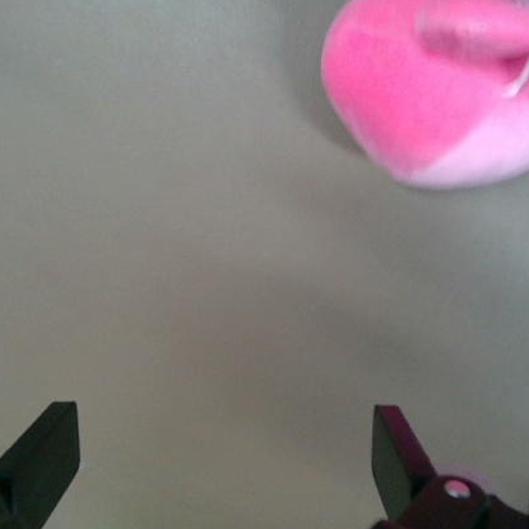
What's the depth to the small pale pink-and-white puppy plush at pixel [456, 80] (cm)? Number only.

29.9

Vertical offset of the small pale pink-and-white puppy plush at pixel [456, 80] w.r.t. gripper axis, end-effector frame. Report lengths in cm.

up by 15.0

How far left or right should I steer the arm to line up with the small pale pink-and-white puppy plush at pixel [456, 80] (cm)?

right by 12.9

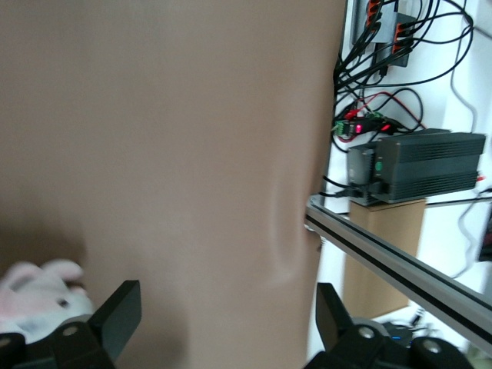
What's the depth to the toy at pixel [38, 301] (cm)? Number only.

37.2

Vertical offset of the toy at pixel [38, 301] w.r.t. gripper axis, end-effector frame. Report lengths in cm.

down by 9.9

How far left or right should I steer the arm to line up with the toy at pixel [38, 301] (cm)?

left by 25.4

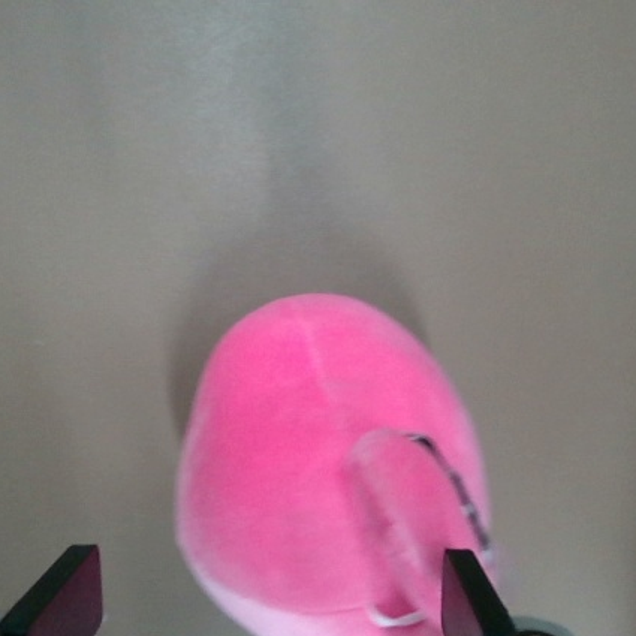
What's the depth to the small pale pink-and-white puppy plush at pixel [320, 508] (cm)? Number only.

20.0

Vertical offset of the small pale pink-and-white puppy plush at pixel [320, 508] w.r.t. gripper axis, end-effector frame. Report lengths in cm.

up by 1.0

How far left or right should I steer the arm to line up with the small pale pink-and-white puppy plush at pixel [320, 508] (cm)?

right by 1.4

